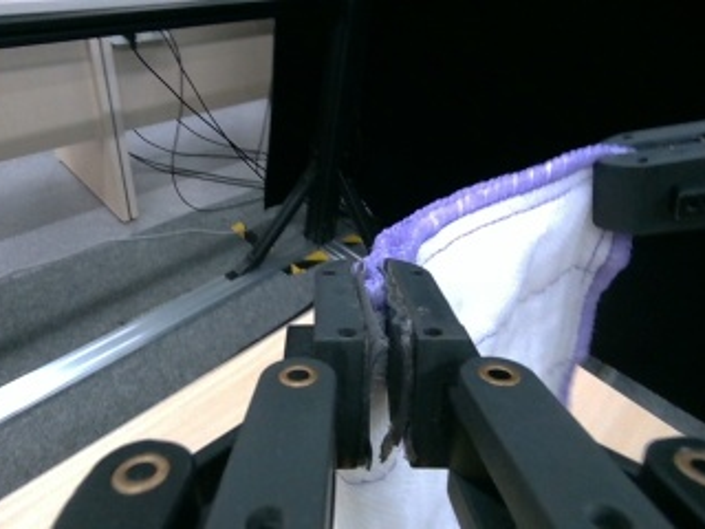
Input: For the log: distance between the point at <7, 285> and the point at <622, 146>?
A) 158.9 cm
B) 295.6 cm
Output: A
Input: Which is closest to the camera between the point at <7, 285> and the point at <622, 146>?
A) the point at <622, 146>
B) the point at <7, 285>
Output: A
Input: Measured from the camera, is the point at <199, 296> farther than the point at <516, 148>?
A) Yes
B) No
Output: A
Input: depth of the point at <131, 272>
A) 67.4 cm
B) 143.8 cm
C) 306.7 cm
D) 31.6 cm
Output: B
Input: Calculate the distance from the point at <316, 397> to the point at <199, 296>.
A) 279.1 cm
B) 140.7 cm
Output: B
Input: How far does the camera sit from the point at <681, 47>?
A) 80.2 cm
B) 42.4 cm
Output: A
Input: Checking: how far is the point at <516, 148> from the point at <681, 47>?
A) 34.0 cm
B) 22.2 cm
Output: A
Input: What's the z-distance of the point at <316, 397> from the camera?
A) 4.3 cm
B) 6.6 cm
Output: B
